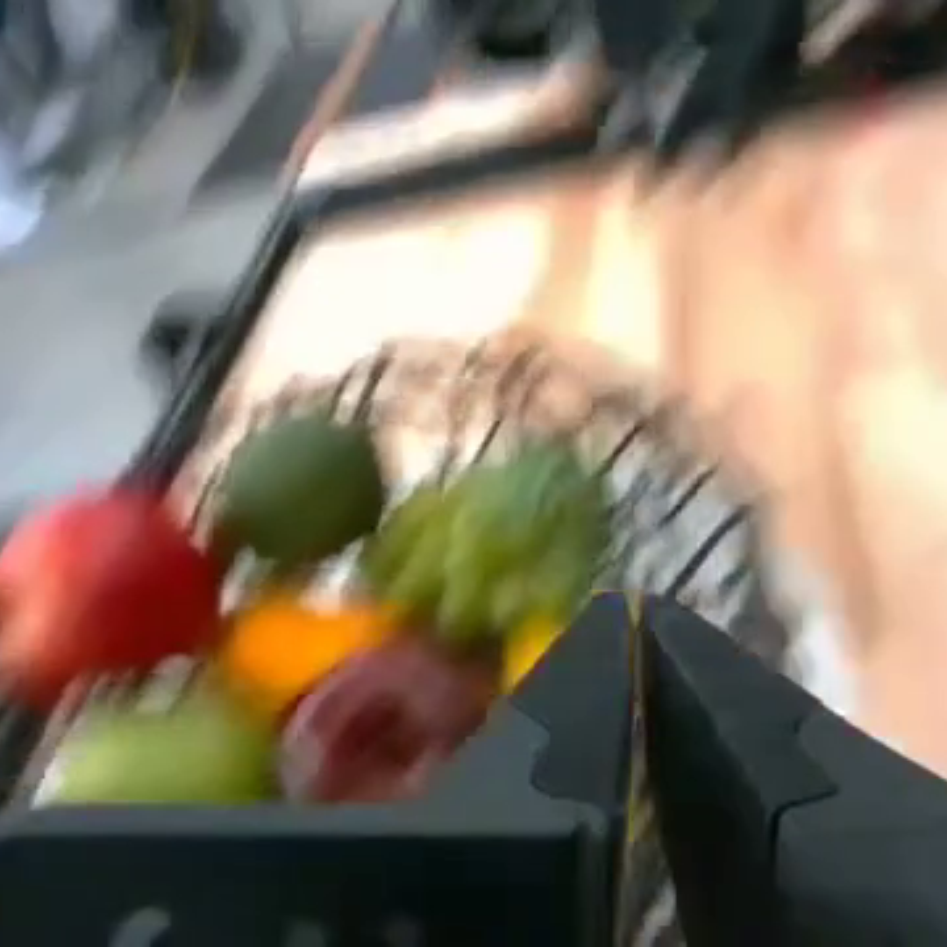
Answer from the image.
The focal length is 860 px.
Q: What gripper opening do I need for the green avocado at pixel (301, 490)?
A: 2.5 inches
